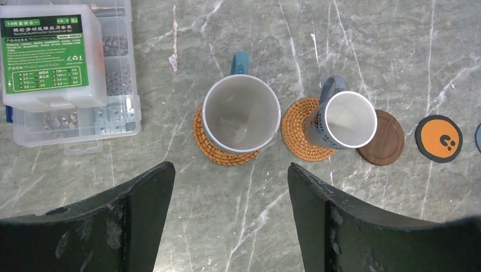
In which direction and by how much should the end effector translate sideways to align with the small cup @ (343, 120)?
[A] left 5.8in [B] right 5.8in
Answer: B
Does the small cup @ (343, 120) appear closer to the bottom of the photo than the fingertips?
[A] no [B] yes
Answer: A
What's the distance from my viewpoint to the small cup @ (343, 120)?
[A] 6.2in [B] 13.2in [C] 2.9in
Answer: B
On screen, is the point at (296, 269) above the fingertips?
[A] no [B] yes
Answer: A
